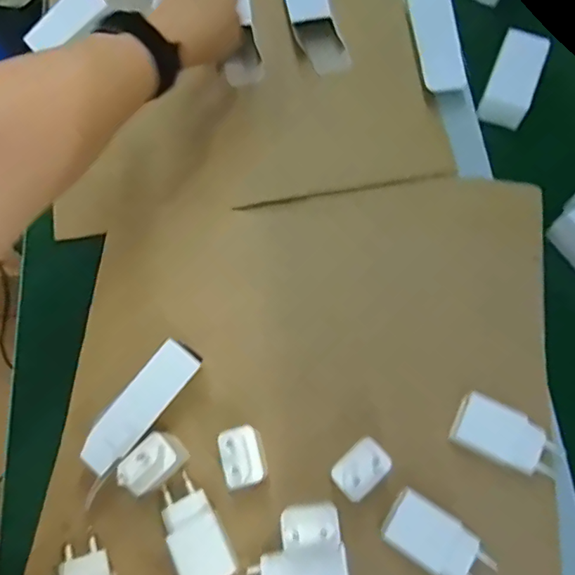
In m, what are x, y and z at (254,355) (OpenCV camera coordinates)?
(-0.033, 0.066, 0.484)

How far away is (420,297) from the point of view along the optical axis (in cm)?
49.0

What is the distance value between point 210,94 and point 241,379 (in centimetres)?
29.2

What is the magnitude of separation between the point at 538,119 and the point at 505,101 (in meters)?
0.039

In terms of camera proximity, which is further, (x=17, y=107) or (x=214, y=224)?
(x=214, y=224)

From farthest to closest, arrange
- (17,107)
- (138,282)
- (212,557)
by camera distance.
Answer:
(138,282), (212,557), (17,107)

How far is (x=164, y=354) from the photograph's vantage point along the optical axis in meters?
0.382

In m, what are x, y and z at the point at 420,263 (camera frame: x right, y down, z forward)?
(0.132, -0.023, 0.492)

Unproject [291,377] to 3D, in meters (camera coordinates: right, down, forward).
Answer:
(0.004, 0.088, 0.485)

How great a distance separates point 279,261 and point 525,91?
29.2 cm

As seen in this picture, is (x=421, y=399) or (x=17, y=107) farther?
(x=421, y=399)

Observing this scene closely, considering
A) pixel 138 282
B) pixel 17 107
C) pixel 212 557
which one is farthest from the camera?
pixel 138 282

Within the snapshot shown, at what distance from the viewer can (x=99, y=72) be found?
0.309 m

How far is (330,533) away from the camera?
32.8cm

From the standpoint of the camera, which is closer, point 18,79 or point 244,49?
point 18,79

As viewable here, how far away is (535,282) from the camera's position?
45.2cm

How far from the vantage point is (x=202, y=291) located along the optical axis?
0.476m

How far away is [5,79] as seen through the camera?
10.60 inches

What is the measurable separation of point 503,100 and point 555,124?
57 mm

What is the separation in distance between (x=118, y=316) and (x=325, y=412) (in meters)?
0.213

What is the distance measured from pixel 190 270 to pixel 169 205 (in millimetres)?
66

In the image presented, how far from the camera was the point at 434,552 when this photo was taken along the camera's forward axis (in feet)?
1.128

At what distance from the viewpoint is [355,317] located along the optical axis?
1.628 ft
